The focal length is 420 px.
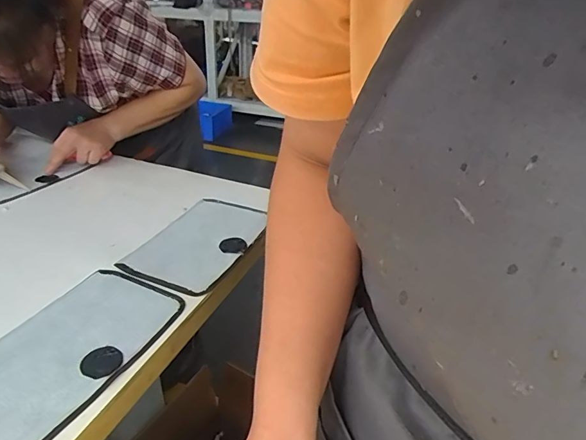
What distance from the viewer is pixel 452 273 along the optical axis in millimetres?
133

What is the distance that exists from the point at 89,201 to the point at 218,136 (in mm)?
2246

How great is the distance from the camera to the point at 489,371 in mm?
130

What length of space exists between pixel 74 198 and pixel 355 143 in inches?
25.98

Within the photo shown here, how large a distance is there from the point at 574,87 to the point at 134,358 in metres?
0.412

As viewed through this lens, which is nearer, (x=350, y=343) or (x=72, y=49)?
(x=350, y=343)

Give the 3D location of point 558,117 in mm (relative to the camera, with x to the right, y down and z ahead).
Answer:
(67, -26, 111)

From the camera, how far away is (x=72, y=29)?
2.249ft

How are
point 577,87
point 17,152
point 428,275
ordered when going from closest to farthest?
point 577,87, point 428,275, point 17,152

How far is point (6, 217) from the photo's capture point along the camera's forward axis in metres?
0.631

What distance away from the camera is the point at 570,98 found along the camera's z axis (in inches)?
4.30

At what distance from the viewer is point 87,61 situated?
694 millimetres

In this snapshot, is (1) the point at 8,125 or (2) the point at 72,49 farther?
(1) the point at 8,125

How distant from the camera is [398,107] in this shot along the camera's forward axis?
14.1 cm

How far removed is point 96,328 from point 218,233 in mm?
229

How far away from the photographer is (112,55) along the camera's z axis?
69.3cm

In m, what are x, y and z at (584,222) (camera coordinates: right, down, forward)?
(0.073, 0.001, 0.111)

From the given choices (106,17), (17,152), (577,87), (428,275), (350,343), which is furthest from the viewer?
(17,152)

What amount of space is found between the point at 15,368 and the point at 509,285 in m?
0.438

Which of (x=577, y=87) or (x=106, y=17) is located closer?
(x=577, y=87)

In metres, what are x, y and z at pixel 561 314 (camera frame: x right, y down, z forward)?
(0.070, 0.025, 0.115)

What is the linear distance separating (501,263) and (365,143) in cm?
6.1

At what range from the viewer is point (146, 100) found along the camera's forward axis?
0.811m
